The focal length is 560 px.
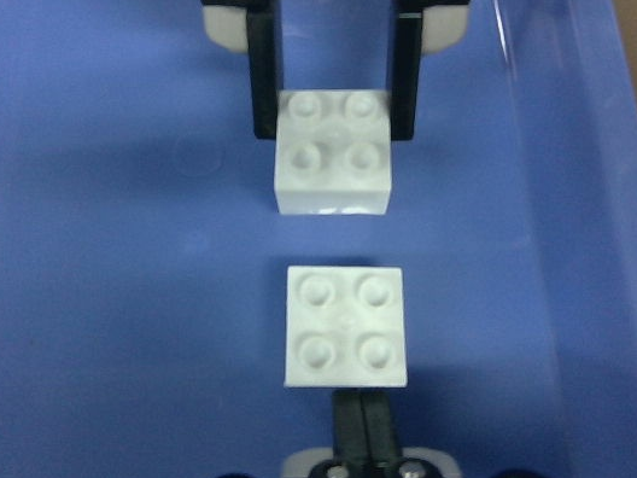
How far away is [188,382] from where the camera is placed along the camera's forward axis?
0.532 feet

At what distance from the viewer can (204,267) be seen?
17.1 cm

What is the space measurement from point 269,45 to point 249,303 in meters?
0.075

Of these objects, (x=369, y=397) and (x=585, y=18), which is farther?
(x=585, y=18)

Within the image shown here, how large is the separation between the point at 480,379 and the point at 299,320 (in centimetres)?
6.1

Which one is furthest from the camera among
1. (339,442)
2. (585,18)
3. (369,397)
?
(585,18)

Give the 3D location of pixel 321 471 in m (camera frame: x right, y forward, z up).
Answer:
(0.001, 0.116, -0.048)

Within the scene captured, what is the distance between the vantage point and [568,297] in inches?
6.73

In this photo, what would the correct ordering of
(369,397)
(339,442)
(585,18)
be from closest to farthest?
(339,442) < (369,397) < (585,18)

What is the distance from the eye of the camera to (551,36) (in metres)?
0.184

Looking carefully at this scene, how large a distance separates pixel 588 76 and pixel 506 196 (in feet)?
0.144

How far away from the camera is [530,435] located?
16.6 centimetres

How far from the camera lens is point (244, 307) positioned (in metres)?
0.169

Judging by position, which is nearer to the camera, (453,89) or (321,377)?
(321,377)

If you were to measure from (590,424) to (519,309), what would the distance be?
37 mm

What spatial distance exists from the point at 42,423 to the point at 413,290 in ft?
0.371

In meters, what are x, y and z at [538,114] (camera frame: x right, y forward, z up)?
(0.074, 0.188, 0.042)

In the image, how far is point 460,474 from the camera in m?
0.148

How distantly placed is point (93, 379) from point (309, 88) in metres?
0.114

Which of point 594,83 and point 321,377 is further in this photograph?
point 594,83

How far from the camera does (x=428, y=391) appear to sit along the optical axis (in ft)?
0.548

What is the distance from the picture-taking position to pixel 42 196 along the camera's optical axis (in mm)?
173

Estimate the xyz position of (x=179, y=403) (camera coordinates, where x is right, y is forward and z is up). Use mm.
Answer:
(-40, 160, -47)
